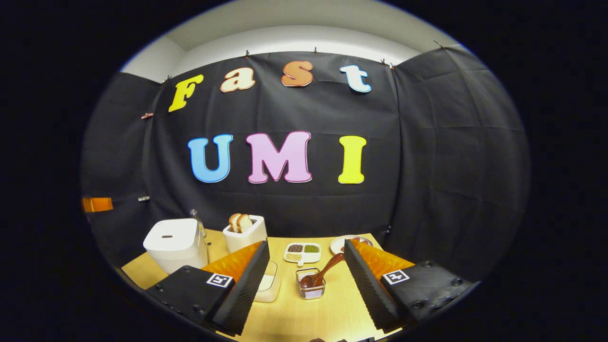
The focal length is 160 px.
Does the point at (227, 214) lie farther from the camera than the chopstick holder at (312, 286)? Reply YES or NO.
YES
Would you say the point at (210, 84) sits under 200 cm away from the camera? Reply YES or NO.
YES
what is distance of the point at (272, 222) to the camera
83.6 cm
